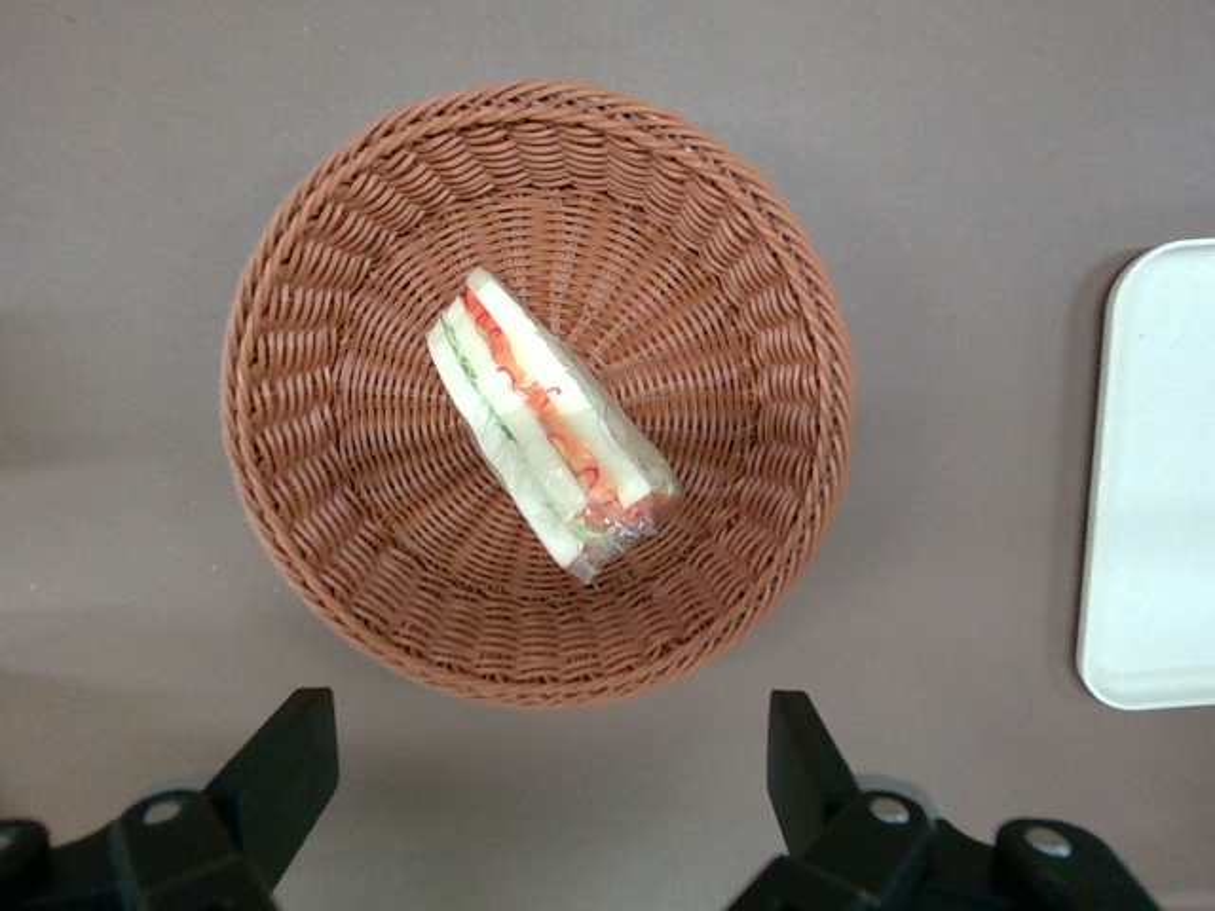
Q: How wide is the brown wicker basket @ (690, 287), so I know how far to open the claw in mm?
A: 287 mm.
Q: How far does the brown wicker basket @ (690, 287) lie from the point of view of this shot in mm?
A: 367 mm.
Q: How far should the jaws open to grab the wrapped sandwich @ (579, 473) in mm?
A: 54 mm.
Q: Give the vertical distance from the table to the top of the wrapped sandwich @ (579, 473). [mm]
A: 131 mm.
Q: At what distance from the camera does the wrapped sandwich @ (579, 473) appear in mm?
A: 280 mm.
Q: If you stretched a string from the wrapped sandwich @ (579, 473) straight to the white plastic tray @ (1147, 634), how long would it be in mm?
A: 371 mm.
